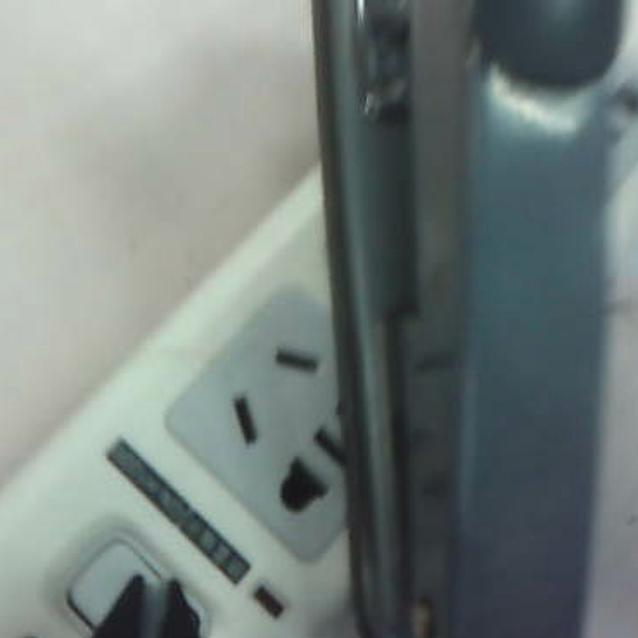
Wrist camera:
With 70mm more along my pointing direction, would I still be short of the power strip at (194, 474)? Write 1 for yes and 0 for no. 0
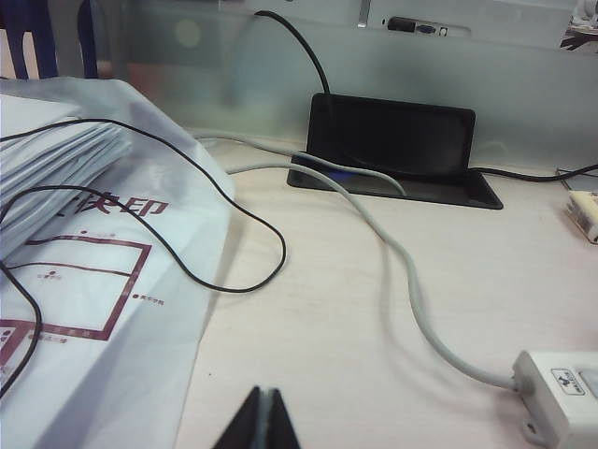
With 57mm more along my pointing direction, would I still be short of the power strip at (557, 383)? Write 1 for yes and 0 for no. 1
